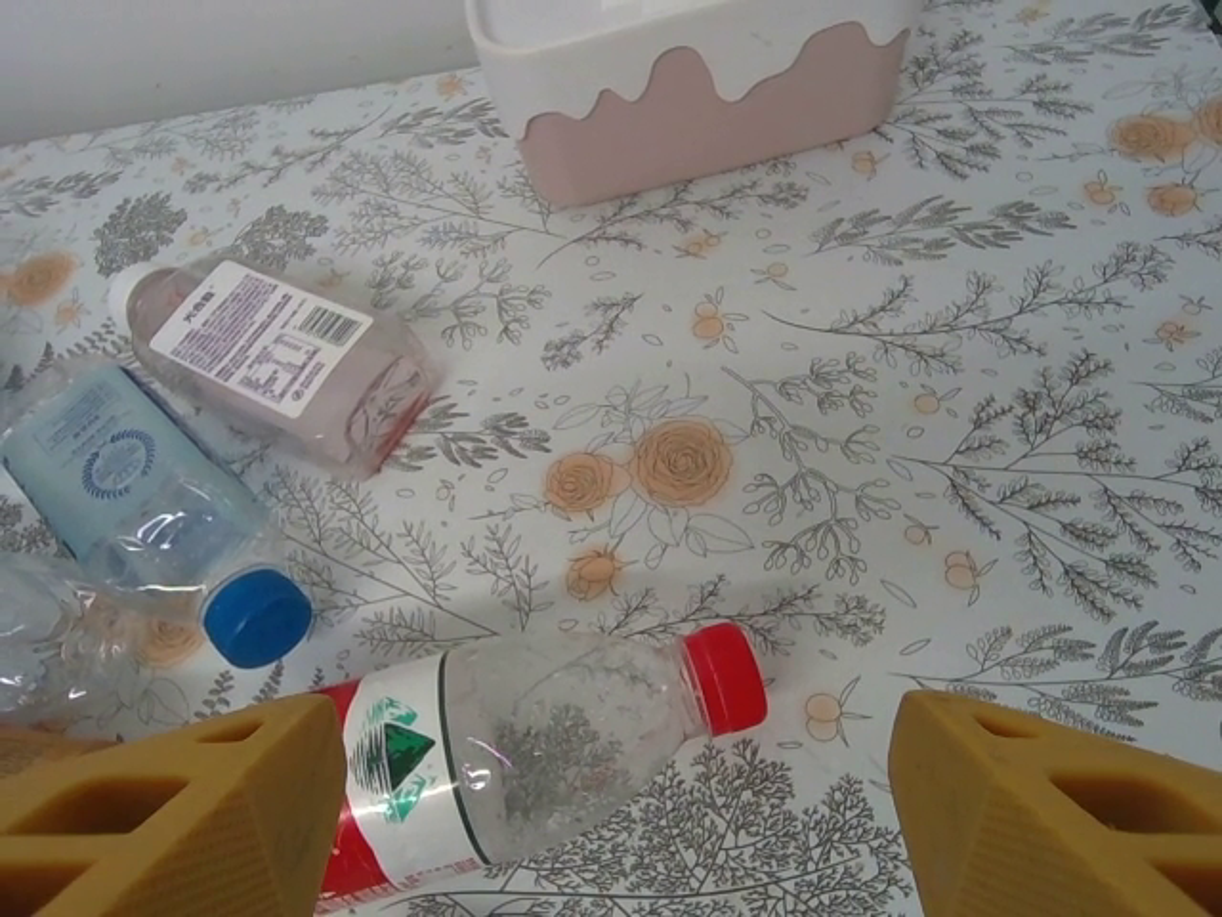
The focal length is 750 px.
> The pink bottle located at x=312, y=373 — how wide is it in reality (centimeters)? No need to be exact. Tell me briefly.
The pink bottle located at x=312, y=373 is roughly 6 cm across.
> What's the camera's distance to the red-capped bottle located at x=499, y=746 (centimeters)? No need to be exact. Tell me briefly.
From the viewpoint of this photo, the red-capped bottle located at x=499, y=746 is 21 cm away.
